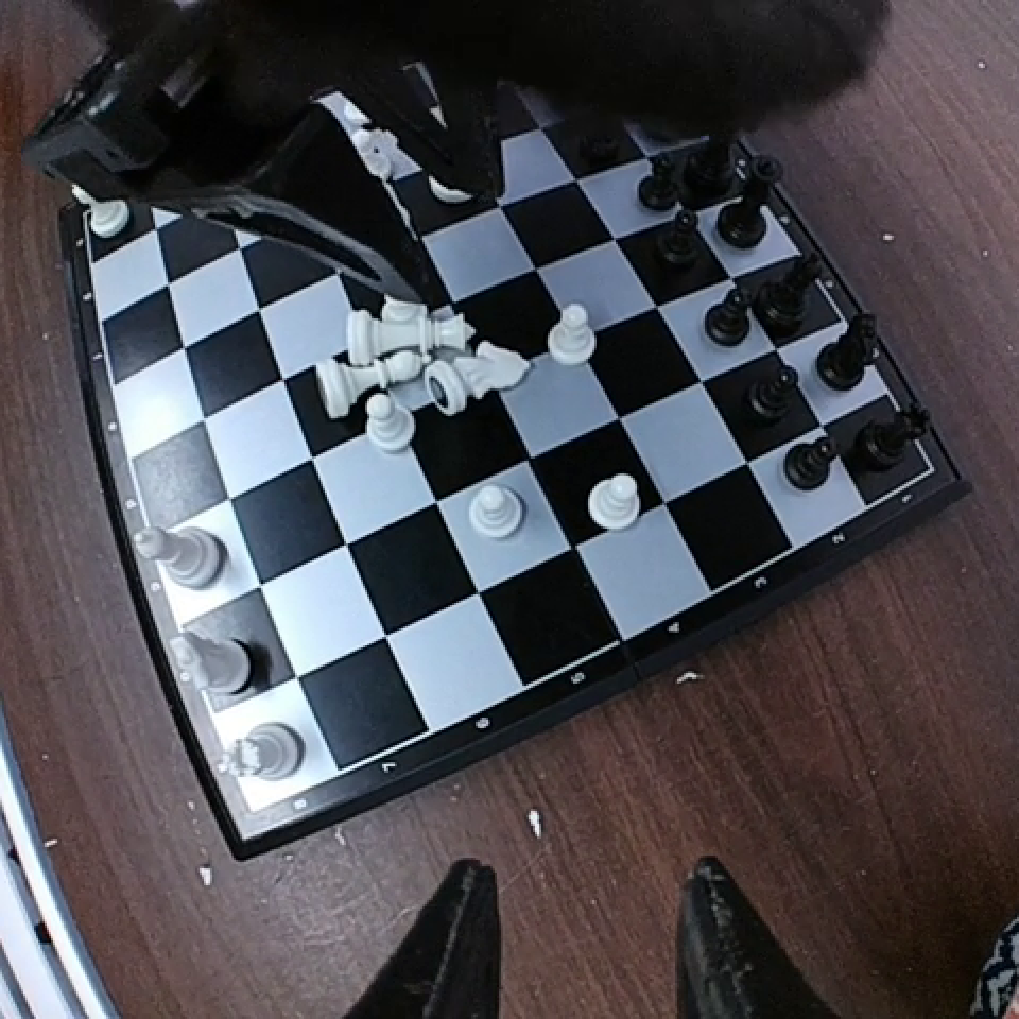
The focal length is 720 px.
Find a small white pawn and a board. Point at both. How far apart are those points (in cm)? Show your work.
Small white pawn: pixel (614, 499), depth ≈ 21.8 cm
Board: pixel (417, 642), depth ≈ 21.2 cm
Difference across the image ≈ 7.4 cm
Depth difference = 21.8 - 21.2 = 0.6 cm
Total distance = sqrt(difference across the image^2 + depth difference^2) = sqrt(7.4^2 + 0.6^2) = 7.4 cm
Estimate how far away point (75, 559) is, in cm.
22.6
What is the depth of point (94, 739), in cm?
21.1
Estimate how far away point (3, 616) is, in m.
0.218
